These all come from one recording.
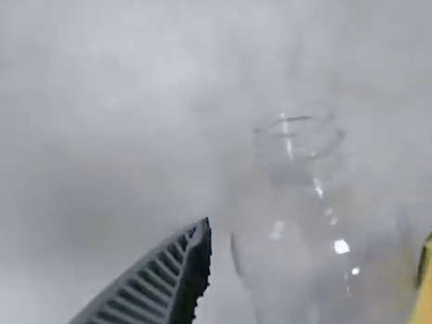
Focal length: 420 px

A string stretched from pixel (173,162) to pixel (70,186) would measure 3.3 cm.
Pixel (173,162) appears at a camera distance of 12.7 cm.
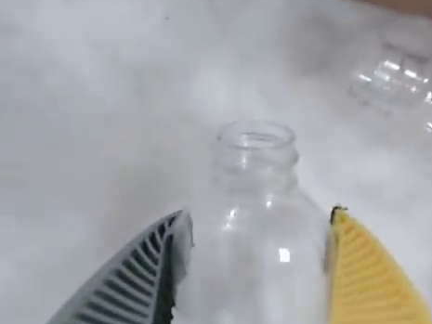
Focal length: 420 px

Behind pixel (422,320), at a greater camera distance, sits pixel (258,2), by 5.4 cm.
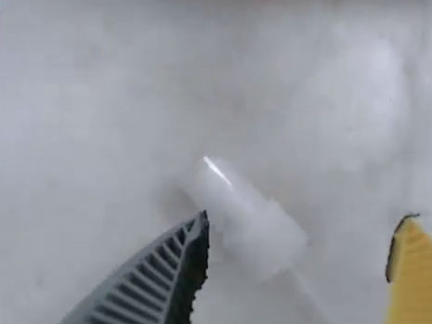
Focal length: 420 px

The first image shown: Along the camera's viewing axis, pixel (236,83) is 11.7 cm out.
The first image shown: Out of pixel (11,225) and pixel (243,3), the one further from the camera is pixel (11,225).
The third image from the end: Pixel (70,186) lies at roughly 13.1 cm from the camera.
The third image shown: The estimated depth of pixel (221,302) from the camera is 14.8 cm.
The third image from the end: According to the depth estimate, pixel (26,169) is 12.9 cm from the camera.
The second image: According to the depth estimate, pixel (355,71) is 14.2 cm from the camera.
